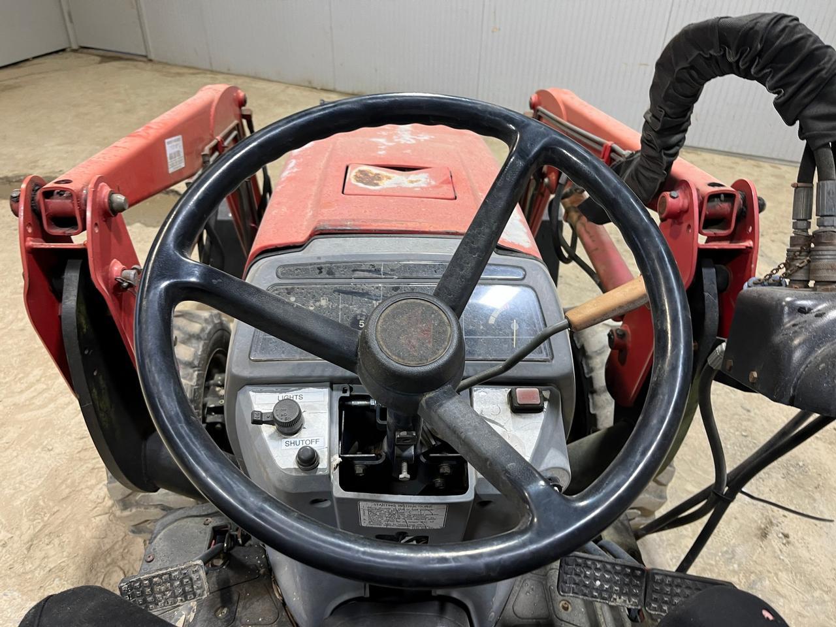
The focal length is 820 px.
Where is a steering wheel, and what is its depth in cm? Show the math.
Position in the image: (411, 353)
Endpoints: (144, 282), (675, 424)
Span in the image = sqrt((675 - 144)^2 + (424 - 282)^2) = 550 px
True span: about 37.7 cm
Depth = focal length * true span / span in the image = 820 * 37.7 / 550 = 56.2 cm
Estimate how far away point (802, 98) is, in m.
0.673
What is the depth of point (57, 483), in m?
1.236
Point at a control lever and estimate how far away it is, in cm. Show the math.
Position in the image: (573, 322)
Endpoints: (456, 390), (644, 284)
Span in the image = sqrt((644 - 456)^2 + (390 - 284)^2) = 216 px
True span: about 17.3 cm
Depth = focal length * true span / span in the image = 820 * 17.3 / 216 = 65.7 cm
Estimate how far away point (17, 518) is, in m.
1.181
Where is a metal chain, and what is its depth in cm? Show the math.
Position in the image: (791, 266)
Endpoints: (761, 282), (809, 251)
Span in the image = sqrt((809 - 761)^2 + (282 - 251)^2) = 57 px
True span: about 4.7 cm
Depth = focal length * true span / span in the image = 820 * 4.7 / 57 = 67.6 cm
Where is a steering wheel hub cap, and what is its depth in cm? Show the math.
Position in the image: (409, 349)
Endpoints: (379, 401), (439, 300)
Span in the image = sqrt((439 - 379)^2 + (401 - 300)^2) = 117 px
True span: about 8.0 cm
Depth = focal length * true span / span in the image = 820 * 8.0 / 117 = 56.1 cm
